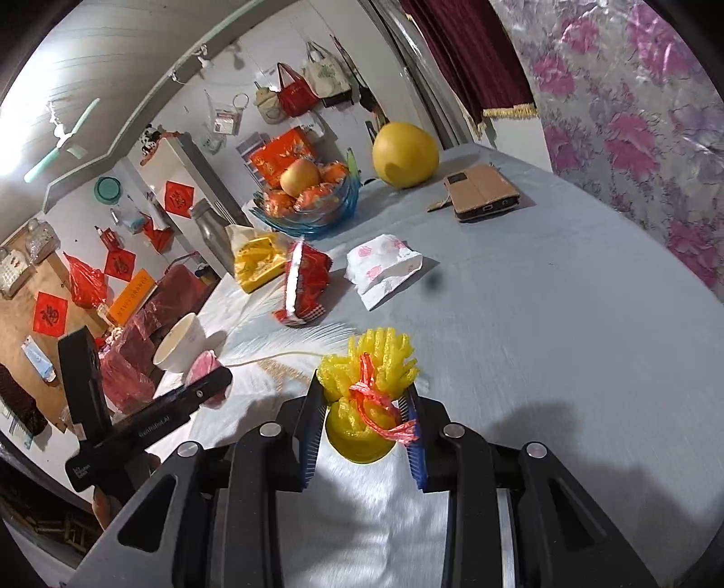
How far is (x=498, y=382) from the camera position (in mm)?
160

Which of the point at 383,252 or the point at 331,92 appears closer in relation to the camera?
the point at 383,252

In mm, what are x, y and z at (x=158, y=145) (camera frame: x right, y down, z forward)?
(-1835, -1439, 1639)

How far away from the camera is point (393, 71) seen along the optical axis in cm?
155.3

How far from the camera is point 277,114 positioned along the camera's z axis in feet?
6.04

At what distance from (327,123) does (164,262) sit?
89.36 inches

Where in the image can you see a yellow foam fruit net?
[362, 385]

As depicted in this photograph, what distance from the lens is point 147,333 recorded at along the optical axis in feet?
4.23

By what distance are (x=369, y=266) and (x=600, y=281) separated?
0.23 metres

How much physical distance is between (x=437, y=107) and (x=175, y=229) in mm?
2786

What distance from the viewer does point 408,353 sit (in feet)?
0.38

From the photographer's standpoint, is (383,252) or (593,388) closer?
(593,388)

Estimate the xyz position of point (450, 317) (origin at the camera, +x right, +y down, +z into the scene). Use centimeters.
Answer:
(7.0, 0.8, 22.2)

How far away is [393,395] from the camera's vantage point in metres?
0.10

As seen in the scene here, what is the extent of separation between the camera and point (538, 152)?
0.56 m

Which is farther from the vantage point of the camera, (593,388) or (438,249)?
(438,249)

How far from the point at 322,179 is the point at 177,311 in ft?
5.18

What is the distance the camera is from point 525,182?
0.31 meters
